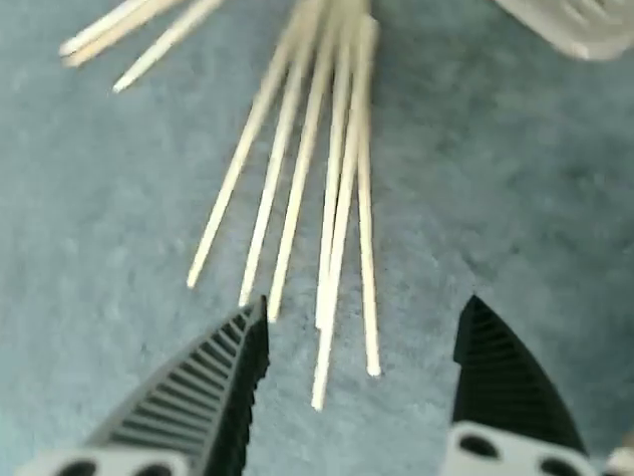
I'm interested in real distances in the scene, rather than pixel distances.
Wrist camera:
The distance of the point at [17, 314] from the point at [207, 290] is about 123 millimeters.
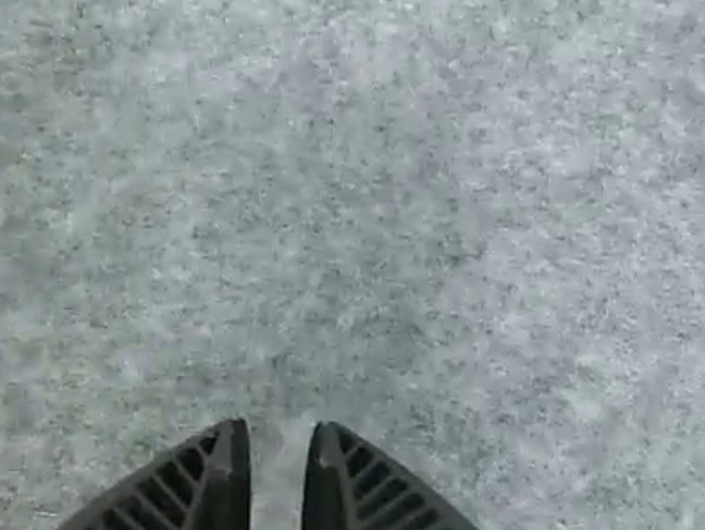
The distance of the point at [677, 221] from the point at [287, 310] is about 98 millimeters.
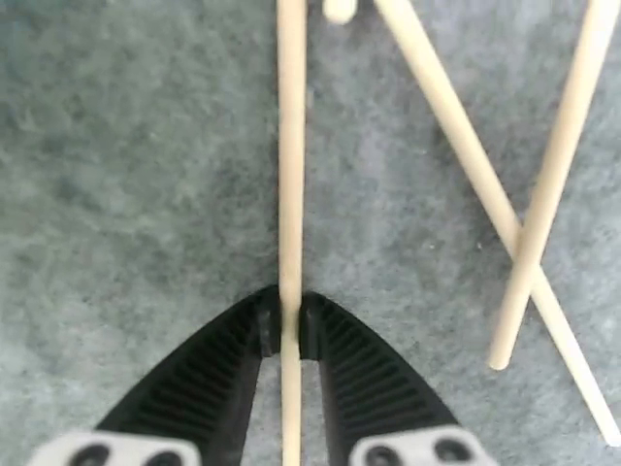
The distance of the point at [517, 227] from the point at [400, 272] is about 37 millimeters.
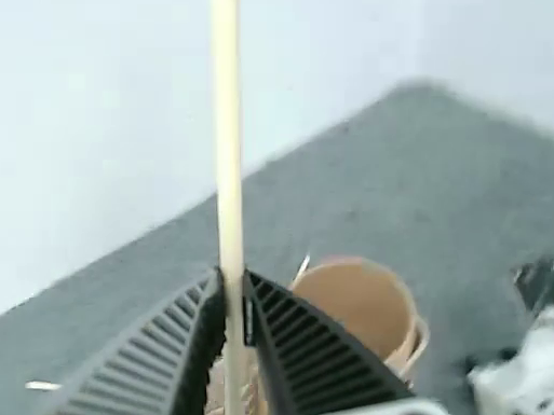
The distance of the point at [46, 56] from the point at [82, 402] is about 512 millimeters.
